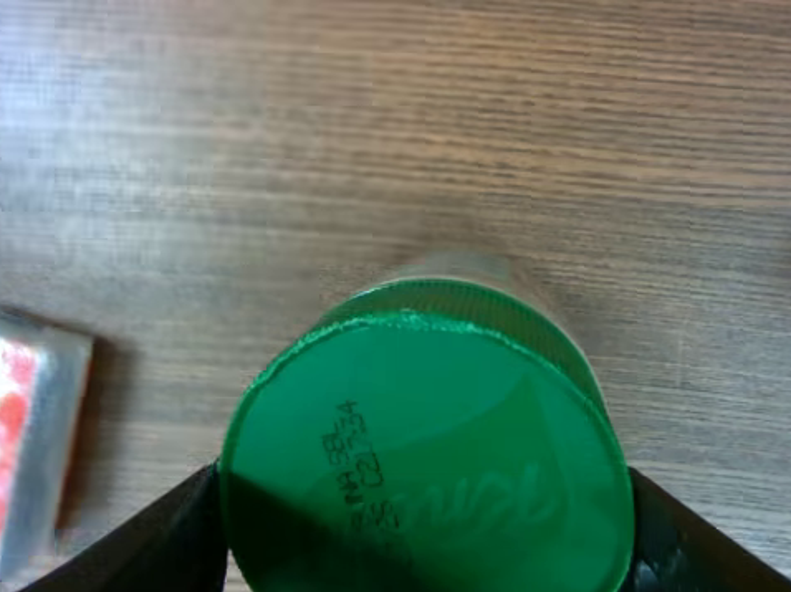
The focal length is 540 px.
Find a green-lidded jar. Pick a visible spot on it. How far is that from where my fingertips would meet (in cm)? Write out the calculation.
Where the fingertips would meet: pixel (419, 493), depth ≈ 9.5 cm
Green-lidded jar: pixel (422, 470), depth ≈ 8.2 cm
Ahead = object depth - fingertip depth = 8.2 - 9.5 = -1.3 cm
Right of the fingertips ≈ 0.1 cm
Down from the fingertips ≈ -0.8 cm
Total distance = √(ahead² + right² + down²) = √((-1.3)² + 0.1² + (-0.8)²) = 1.5 cm
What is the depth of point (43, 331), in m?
0.156
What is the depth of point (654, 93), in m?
0.162
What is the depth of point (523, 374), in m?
0.078
